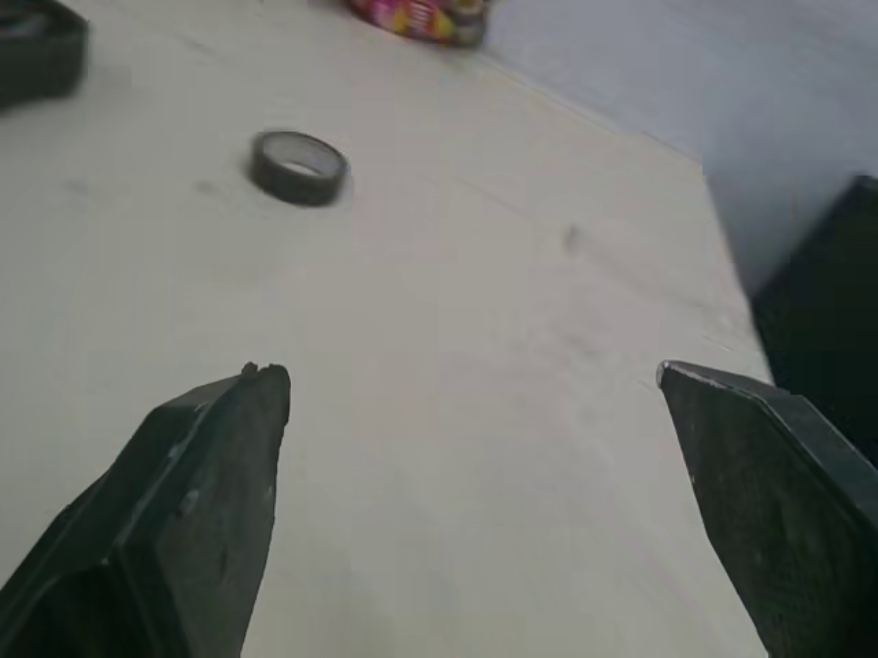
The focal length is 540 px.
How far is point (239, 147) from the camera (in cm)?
30.4
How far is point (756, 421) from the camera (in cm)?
7.1
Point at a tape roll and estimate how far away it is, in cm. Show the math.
Location: (299, 165)
Endpoints: (251, 155), (345, 182)
Span in the image = sqrt((345 - 251)^2 + (182 - 155)^2) = 98 px
Actual span: about 5.1 cm
Depth = focal length * actual span / span in the image = 540 * 5.1 / 98 = 28.1 cm
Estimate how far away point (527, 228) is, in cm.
36.5
